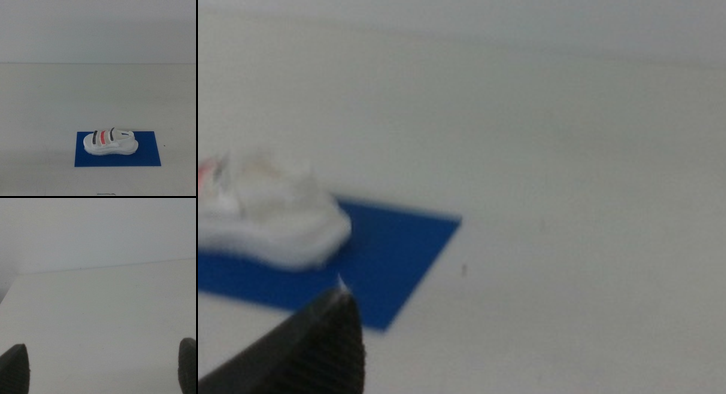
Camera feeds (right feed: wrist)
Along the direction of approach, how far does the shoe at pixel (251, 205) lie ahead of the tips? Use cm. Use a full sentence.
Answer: In the gripper's forward direction, the gap from the tips to the shoe at pixel (251, 205) measures 23.7 cm.
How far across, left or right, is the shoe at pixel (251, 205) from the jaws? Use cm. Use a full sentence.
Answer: Measured left/right from the fingertips, the shoe at pixel (251, 205) sits 16.2 cm left.
